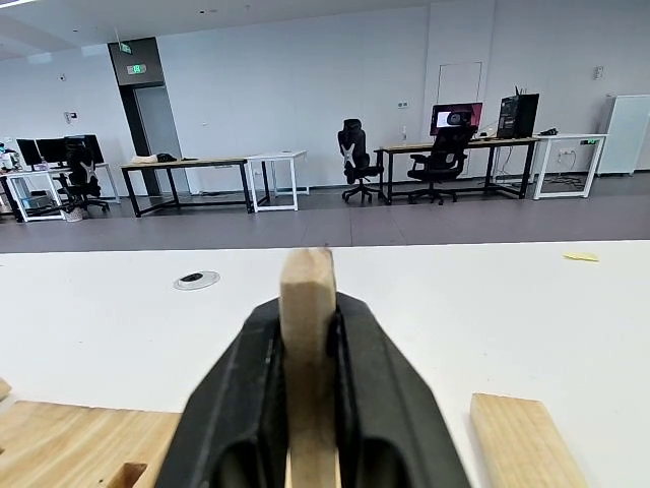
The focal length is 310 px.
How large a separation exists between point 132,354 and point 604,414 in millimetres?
336

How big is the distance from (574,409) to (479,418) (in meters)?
0.071

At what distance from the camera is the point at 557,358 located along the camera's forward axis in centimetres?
22.6

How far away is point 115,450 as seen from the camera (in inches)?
5.70

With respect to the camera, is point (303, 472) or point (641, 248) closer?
point (303, 472)

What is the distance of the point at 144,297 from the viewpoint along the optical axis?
1.158 feet

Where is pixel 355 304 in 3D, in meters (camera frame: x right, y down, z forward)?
(0.009, 0.008, 0.077)

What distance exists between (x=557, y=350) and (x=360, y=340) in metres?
0.243

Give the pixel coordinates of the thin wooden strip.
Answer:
[308,268]

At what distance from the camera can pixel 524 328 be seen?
0.260m

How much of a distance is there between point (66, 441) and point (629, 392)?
0.323 meters

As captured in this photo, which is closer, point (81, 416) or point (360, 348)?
point (360, 348)

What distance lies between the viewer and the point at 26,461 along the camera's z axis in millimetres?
142

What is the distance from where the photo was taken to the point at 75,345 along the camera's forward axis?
280 mm

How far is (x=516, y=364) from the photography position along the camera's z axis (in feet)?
0.735

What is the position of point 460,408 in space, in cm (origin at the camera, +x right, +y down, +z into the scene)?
(8.7, 8.3, 19.1)

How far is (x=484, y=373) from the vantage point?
0.218 m

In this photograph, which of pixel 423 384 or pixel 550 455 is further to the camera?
pixel 550 455
